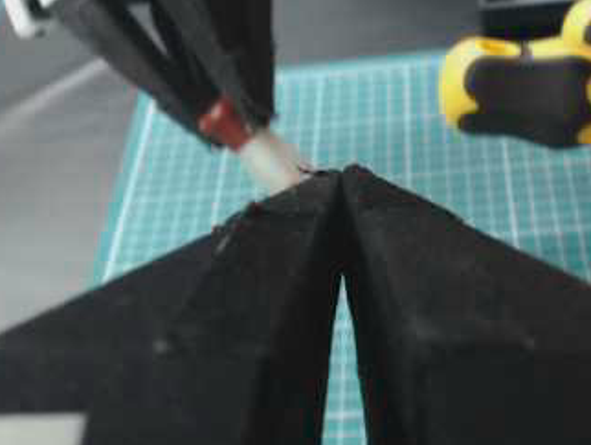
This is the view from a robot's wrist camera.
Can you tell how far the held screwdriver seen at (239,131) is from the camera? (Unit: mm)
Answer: Its depth is about 364 mm.
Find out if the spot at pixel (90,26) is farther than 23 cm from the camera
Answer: Yes.
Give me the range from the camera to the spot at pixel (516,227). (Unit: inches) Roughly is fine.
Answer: Looks like 19 in.
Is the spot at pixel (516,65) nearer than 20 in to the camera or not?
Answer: Yes.
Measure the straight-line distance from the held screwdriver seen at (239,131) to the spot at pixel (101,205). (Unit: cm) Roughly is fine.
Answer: Approximately 19 cm.
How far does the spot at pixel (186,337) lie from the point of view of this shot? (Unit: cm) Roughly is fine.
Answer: 7 cm, roughly.
